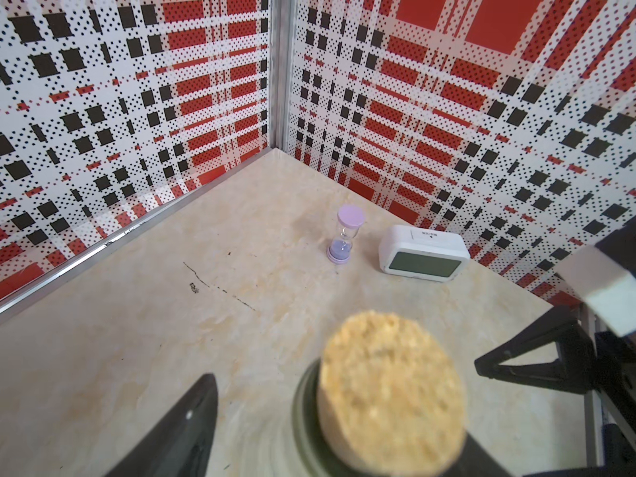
- At what distance from the camera does the point at x=311, y=251 appear? A rough figure will do. Reply in plain English.
- It's roughly 49cm from the lens.
- At what distance from the camera does the point at x=85, y=455 appear? A rough figure will do. Reply in plain English.
- It's roughly 27cm from the lens.
- At what distance from the camera does the point at x=210, y=214 appear? A rough figure will do. Reply in plain English.
- It's roughly 51cm from the lens.
